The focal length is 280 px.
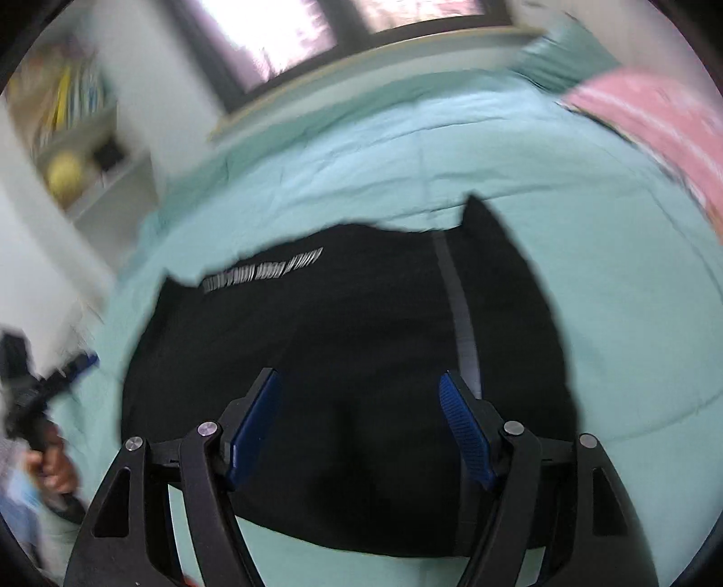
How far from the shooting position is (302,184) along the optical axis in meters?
0.606

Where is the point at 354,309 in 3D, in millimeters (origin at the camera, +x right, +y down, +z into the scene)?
(-6, 6, 201)

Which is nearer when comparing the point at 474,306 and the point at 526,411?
the point at 526,411

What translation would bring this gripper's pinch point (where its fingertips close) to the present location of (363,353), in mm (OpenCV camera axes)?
(-1, -2, 53)

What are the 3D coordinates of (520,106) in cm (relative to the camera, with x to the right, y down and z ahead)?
(39.8, -49.3, 48.2)

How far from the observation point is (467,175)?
0.393 meters

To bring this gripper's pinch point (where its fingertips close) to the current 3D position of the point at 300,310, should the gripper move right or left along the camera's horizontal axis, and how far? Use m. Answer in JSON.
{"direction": "left", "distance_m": 0.050}

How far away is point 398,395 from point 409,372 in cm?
1.6

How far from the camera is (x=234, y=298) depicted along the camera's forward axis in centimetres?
26.4

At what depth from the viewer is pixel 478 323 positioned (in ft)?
0.558

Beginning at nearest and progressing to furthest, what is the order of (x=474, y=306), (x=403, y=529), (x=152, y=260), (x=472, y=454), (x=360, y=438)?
(x=472, y=454), (x=403, y=529), (x=360, y=438), (x=474, y=306), (x=152, y=260)

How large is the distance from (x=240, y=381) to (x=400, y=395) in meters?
0.130

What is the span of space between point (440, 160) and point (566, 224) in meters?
0.279

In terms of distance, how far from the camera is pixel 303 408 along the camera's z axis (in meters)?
0.169

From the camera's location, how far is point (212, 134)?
0.870 metres

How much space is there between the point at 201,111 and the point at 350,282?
1.147m

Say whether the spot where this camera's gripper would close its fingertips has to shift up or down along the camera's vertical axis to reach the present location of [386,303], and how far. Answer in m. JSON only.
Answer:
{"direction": "up", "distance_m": 0.035}

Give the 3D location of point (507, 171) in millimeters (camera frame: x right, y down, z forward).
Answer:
(231, -208, 362)

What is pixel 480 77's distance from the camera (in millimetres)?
584

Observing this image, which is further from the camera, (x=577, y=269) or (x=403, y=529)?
(x=577, y=269)

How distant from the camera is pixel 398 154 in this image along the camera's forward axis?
527mm

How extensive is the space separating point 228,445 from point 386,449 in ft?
0.325

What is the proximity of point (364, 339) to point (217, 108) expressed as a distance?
1197 mm

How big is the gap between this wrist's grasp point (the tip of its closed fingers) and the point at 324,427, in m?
0.054

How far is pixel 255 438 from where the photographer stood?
3.10 inches

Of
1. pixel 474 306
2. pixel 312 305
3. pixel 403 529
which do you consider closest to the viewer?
pixel 403 529

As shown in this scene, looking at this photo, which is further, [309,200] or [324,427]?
[309,200]
